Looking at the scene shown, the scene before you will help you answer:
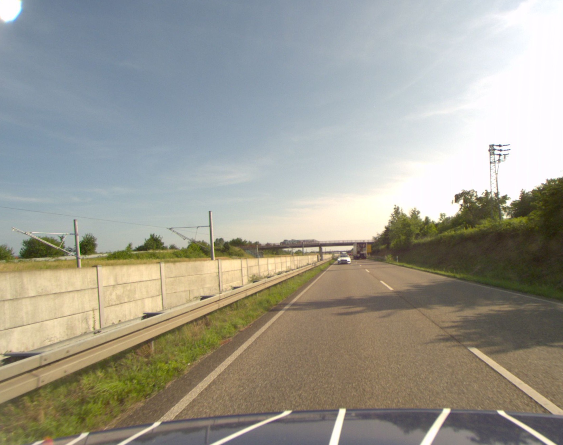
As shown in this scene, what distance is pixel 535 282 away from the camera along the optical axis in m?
11.8

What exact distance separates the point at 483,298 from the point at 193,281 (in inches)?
758

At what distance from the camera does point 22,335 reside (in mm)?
12803

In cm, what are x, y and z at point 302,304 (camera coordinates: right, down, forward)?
(78, 277, 1028)

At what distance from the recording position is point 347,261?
145 feet

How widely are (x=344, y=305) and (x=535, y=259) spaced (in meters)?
12.0

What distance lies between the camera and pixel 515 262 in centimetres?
1515

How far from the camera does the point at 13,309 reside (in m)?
12.7

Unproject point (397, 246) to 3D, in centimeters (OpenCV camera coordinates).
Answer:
(2368, 471, 5853)

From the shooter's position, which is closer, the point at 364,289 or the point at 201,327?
the point at 201,327

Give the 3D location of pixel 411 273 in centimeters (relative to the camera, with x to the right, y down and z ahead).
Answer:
(968, 369, 2100)

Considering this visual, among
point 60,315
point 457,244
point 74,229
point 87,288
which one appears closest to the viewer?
point 60,315

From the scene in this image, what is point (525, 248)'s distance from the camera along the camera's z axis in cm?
1589

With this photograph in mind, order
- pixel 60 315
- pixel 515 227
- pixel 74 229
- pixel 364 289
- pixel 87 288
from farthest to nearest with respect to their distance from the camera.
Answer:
pixel 74 229, pixel 515 227, pixel 87 288, pixel 60 315, pixel 364 289

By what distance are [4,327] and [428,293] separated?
14985 millimetres

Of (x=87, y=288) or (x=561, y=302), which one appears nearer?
(x=561, y=302)

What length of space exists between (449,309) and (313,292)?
6510 millimetres

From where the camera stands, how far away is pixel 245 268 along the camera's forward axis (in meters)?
37.4

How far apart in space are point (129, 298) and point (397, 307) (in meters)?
15.0

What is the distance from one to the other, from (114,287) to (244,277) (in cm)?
1996

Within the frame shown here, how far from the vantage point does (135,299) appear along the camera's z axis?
1866 cm

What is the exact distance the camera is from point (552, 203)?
517 inches

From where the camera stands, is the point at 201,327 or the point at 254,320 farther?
the point at 254,320
